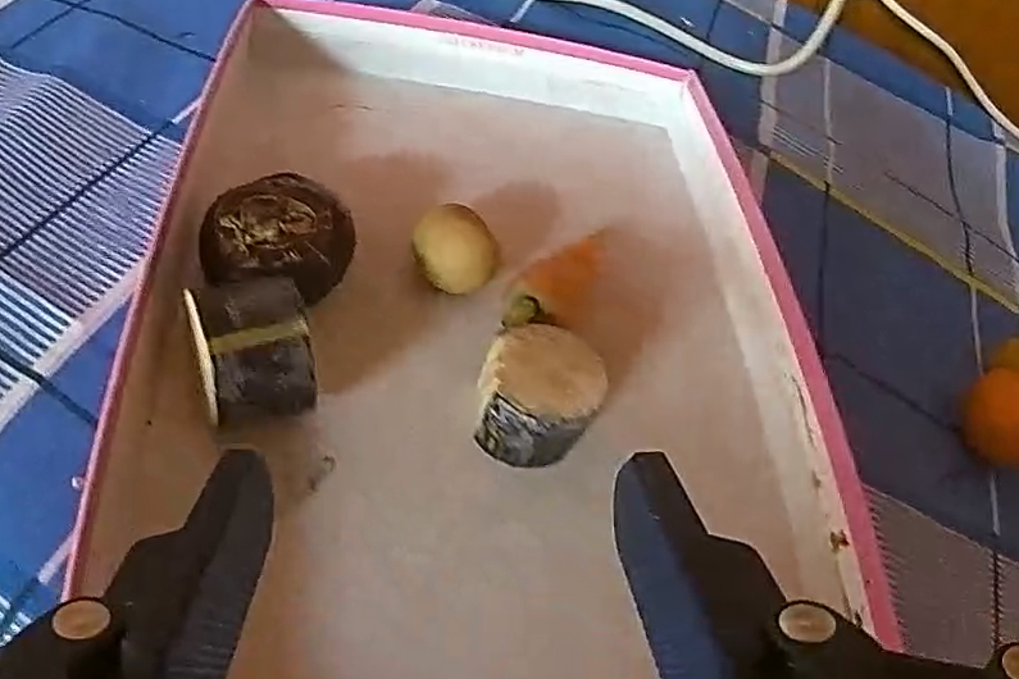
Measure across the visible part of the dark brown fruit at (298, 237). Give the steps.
Physical size ≈ 4.3 cm
Opposite edges: (204, 217), (354, 250)
Size in the image = √((354 − 204)² + (250 − 217)²) = 154 px
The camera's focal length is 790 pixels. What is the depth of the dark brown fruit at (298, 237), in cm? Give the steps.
Depth = focal length × physical size ÷ size in the image = 790 × 4.3 ÷ 154 = 22.1 cm
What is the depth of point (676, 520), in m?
0.097
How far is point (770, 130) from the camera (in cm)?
35.6
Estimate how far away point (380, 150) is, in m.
0.276
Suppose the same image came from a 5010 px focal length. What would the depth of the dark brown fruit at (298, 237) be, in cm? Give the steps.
Depth = focal length × physical size ÷ size in the image = 5010 × 4.3 ÷ 154 = 139.9 cm
